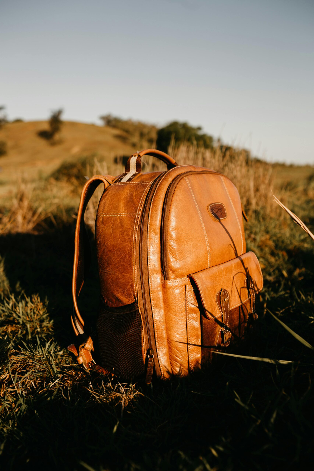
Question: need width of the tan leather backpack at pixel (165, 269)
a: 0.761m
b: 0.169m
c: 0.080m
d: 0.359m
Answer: d

